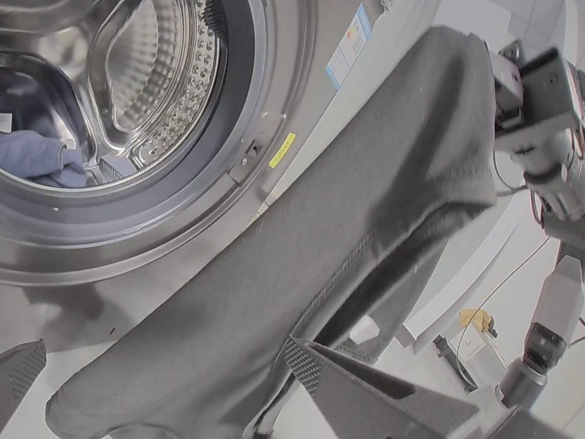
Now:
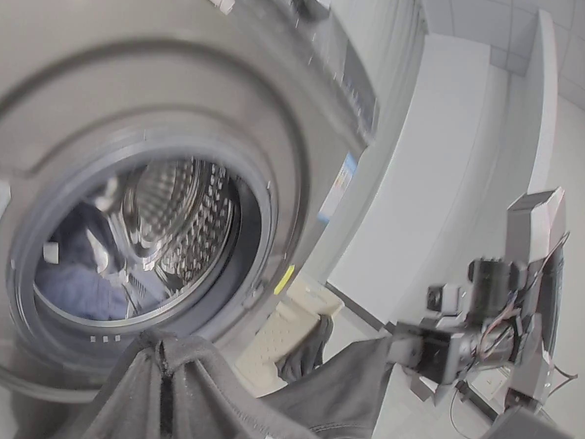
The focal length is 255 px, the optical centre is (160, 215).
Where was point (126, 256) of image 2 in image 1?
[98, 143]
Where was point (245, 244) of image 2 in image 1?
[235, 80]
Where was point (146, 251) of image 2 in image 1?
[121, 137]
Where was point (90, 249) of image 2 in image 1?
[55, 131]
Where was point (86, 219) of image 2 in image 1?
[49, 91]
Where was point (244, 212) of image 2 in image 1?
[233, 38]
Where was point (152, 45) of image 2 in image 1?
out of view
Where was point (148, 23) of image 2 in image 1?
out of view
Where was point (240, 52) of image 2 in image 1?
out of view
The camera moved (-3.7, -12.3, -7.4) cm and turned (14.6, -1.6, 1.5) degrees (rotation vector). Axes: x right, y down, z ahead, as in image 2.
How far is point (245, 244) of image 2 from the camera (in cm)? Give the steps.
Same point in image 1: (235, 80)
Lens distortion: too large to triangulate
Estimated depth ≈ 35.9 cm
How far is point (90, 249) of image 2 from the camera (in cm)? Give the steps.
Same point in image 1: (55, 131)
Lens distortion: too large to triangulate
Estimated depth ≈ 62.9 cm
